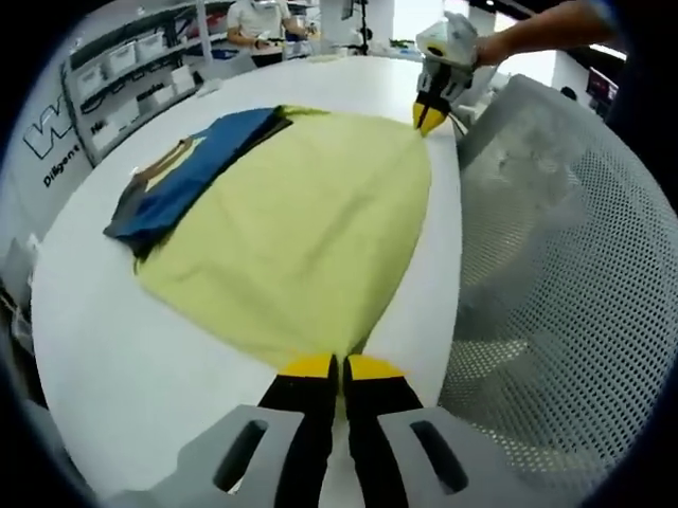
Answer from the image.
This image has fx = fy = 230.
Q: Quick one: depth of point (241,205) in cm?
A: approx. 20.0 centimeters
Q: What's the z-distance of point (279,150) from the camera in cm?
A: approx. 26.2 centimeters
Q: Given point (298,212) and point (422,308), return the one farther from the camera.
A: point (298,212)
